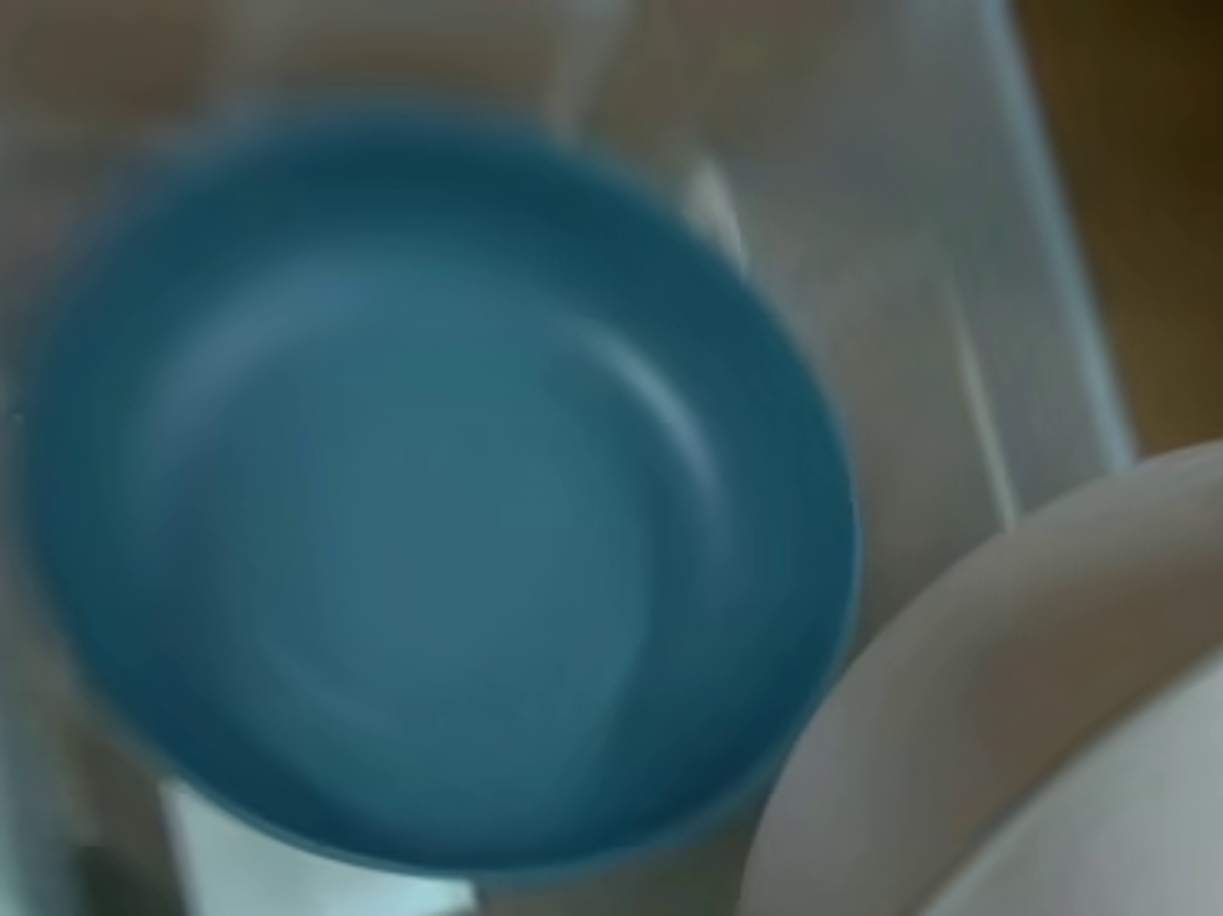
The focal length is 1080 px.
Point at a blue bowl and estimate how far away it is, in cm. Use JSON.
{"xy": [444, 510], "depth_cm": 31.5}
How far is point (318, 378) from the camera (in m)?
0.299
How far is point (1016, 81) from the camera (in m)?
0.299
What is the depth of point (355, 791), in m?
0.279
